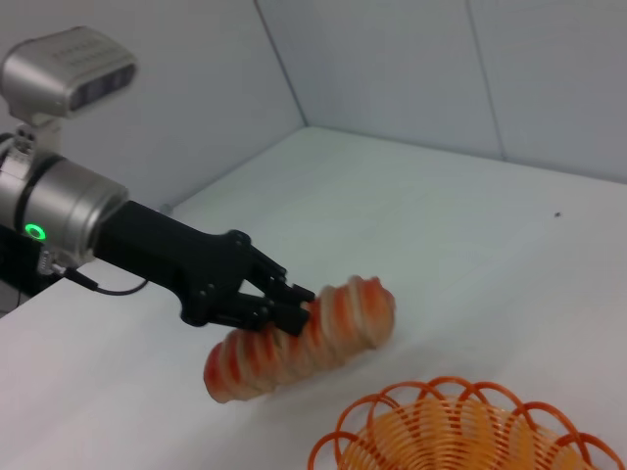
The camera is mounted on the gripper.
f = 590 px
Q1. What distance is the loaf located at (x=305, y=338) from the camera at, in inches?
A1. 15.6 in.

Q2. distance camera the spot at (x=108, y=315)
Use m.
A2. It's about 0.684 m away.

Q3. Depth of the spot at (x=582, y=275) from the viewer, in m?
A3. Estimated at 0.430 m.

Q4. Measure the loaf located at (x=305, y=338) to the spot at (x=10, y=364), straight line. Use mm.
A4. About 452 mm, straight-line.

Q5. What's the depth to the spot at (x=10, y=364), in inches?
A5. 26.8 in.

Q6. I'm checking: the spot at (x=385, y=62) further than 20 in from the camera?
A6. Yep

